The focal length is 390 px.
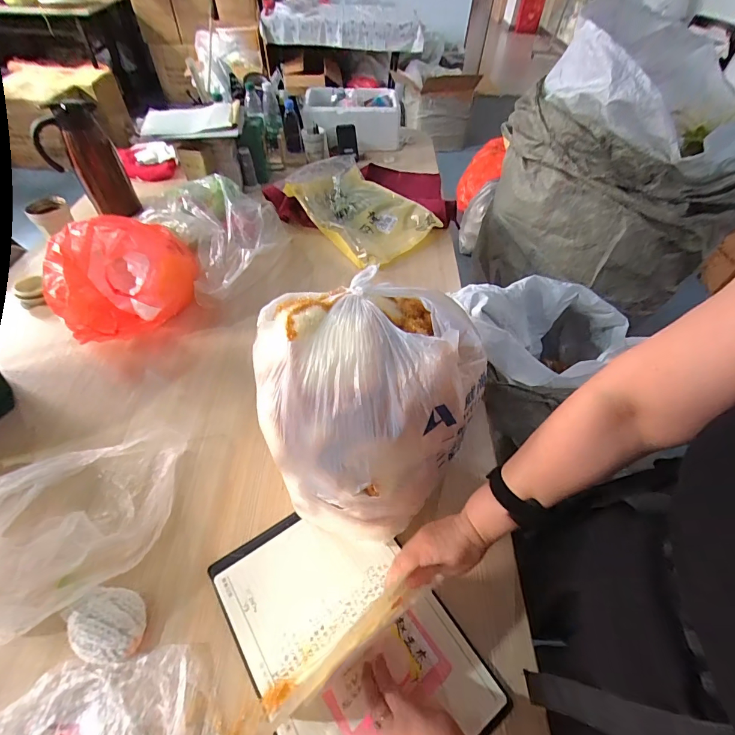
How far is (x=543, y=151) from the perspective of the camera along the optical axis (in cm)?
124.2

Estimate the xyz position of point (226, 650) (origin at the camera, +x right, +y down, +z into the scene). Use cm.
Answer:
(-18.7, 37.3, 51.2)

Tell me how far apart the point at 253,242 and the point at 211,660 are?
88.0 centimetres

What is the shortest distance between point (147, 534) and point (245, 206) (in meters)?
0.841

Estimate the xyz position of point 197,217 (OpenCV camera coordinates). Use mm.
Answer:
(-452, -399, 1030)

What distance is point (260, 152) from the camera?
1450mm

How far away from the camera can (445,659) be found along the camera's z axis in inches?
20.08

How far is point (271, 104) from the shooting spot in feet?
4.695

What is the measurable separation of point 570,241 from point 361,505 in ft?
3.844

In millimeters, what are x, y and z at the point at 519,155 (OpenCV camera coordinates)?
(514, -718, 1317)

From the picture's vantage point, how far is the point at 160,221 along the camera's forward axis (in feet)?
3.241

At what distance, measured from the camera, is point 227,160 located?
4.262 ft

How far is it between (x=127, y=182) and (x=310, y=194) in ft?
1.796

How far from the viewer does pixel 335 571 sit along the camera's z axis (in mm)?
576

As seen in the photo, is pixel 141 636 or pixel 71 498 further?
pixel 71 498

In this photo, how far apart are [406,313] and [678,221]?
114.4 centimetres

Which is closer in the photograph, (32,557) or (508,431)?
(32,557)

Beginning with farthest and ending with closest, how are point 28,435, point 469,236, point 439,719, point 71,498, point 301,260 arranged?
point 469,236
point 301,260
point 28,435
point 71,498
point 439,719

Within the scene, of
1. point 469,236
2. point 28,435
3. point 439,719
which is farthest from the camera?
point 469,236

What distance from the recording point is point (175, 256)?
84.4 cm

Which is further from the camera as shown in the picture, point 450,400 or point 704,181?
point 704,181

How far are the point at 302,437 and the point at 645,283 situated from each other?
1357 millimetres

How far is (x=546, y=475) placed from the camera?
406 millimetres
